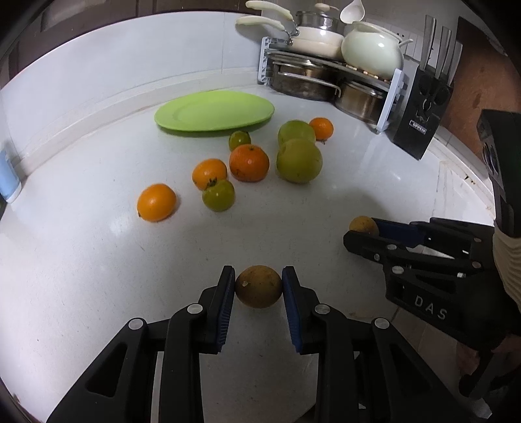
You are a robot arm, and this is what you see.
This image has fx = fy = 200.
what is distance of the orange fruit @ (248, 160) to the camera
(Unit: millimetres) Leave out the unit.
191
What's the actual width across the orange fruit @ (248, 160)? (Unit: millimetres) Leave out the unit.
41
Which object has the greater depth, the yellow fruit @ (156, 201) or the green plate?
green plate
